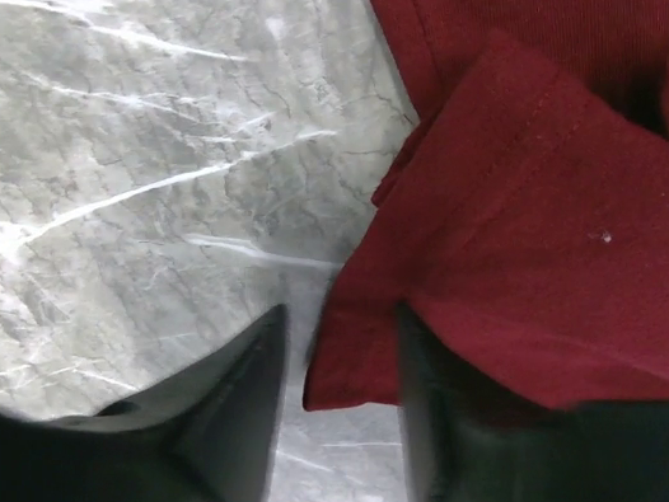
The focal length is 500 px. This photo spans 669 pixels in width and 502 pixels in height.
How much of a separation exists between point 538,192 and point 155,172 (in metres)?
0.091

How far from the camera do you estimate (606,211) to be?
0.091m

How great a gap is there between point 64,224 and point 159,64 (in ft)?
0.167

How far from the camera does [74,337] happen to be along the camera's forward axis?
0.153m

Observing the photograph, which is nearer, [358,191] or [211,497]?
[211,497]

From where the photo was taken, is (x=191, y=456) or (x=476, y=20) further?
(x=476, y=20)

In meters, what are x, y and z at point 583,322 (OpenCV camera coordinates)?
(0.057, 0.016, 0.112)

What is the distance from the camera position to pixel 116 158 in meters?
0.125

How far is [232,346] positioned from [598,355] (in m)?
0.096

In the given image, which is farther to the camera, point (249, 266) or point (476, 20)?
point (249, 266)

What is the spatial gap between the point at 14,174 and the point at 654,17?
0.156 metres

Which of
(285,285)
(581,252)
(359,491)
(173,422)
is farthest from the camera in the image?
(359,491)

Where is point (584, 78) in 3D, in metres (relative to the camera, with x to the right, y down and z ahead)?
(0.059, -0.041, 0.115)

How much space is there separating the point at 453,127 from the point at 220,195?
66 mm

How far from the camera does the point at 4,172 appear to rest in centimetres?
12.6

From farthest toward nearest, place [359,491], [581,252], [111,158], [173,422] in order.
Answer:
[359,491], [111,158], [581,252], [173,422]

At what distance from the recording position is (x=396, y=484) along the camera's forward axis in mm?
196

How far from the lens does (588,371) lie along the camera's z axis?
143 millimetres

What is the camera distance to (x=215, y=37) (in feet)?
0.368

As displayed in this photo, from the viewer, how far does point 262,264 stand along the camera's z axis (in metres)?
0.143

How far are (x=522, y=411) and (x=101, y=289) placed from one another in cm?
12.0

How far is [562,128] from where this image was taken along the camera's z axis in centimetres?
8.5

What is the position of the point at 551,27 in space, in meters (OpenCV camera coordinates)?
(0.049, -0.051, 0.110)
